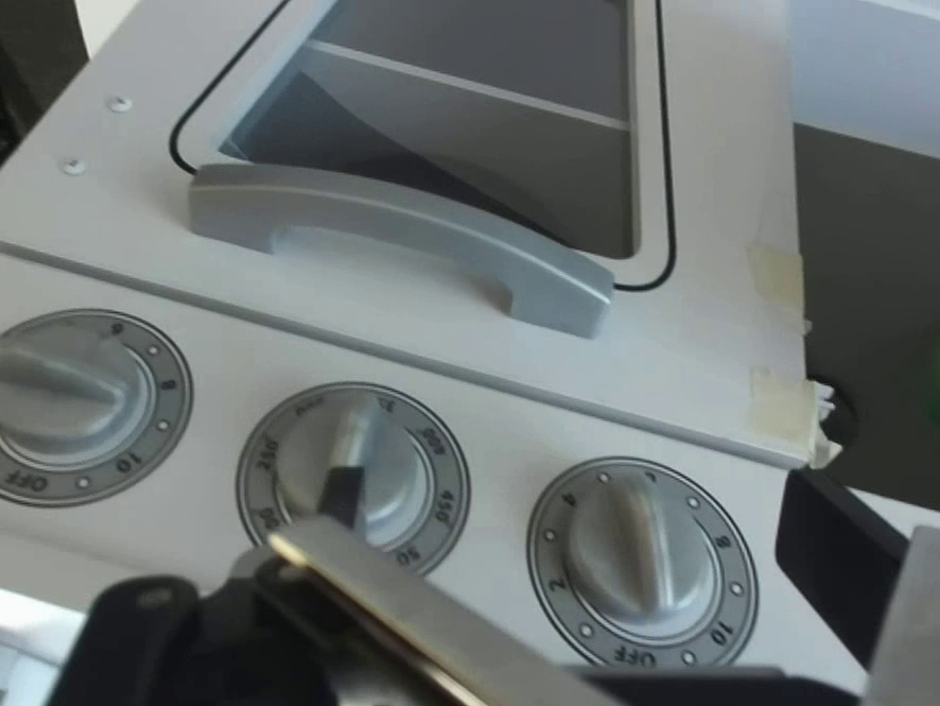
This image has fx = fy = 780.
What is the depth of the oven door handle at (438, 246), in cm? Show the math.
Actual span ~ 12.3 cm
Edge pixels: (192, 181), (611, 293)
Span in the image = sqrt((611 - 192)**2 + (293 - 181)**2) = 434 px
Depth = focal length * actual span / span in the image = 780 * 12.3 / 434 = 22.1 cm
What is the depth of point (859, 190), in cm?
34.3
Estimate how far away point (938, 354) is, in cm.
38.4
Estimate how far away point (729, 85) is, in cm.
31.3
